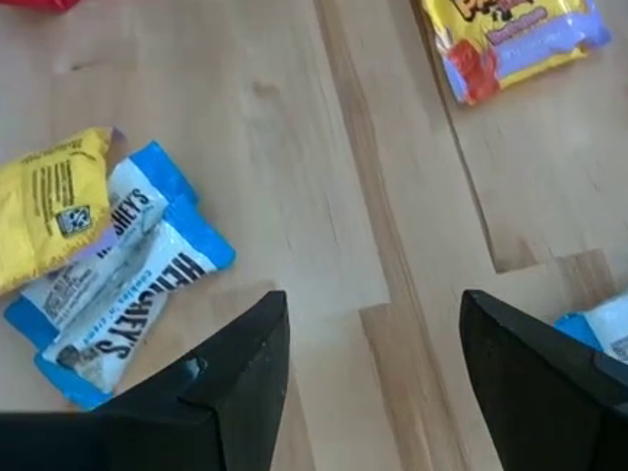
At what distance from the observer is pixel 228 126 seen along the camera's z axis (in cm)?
21.6

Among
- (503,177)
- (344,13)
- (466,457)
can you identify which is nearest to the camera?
(466,457)

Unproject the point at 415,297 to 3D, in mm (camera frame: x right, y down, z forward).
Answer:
(41, 25, 188)

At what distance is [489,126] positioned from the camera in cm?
19.9

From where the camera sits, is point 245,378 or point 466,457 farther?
point 466,457

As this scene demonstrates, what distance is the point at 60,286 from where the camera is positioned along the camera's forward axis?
0.193 metres

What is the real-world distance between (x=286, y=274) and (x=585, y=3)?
0.558 ft

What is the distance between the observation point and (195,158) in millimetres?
215

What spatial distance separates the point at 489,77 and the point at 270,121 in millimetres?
96

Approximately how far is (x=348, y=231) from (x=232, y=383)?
5.42 inches

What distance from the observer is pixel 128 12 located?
0.777 feet

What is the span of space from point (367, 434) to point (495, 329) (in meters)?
0.109

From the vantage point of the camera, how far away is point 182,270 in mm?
185

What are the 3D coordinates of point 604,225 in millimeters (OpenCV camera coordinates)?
(118, -4, 184)

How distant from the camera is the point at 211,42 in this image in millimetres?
227

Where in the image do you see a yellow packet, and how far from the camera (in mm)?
(23,221), 182 mm

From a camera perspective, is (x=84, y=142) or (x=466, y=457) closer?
(x=466, y=457)

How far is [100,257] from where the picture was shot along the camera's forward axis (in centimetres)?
18.9
